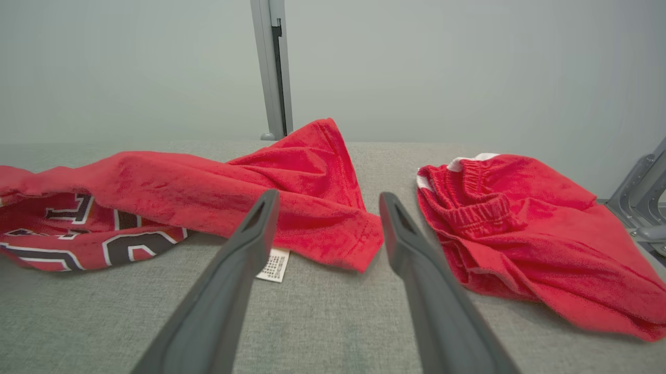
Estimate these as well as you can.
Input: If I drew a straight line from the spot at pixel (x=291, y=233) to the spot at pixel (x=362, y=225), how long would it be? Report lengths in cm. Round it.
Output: 6 cm
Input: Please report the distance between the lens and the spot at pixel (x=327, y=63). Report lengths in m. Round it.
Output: 0.58 m
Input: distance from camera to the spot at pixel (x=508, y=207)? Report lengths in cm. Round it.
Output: 18 cm
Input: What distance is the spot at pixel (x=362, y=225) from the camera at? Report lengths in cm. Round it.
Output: 19 cm
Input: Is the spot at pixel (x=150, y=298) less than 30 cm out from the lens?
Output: Yes
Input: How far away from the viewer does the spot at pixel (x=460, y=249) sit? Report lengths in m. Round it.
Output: 0.18 m
